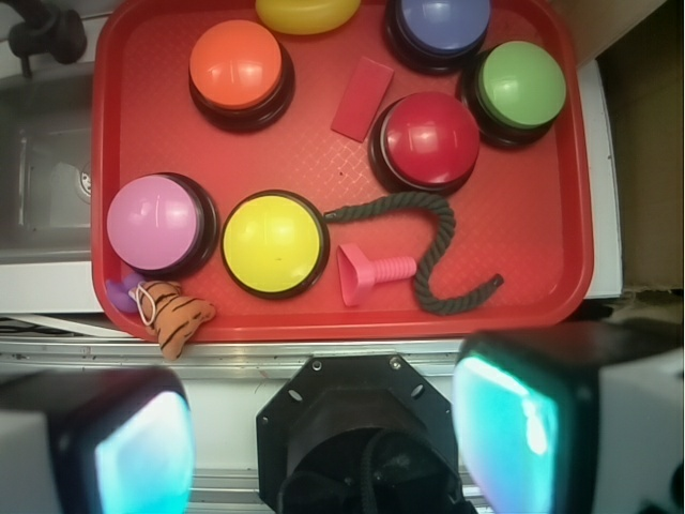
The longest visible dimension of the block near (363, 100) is 62 millimetres.
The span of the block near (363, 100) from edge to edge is 30 millimetres.
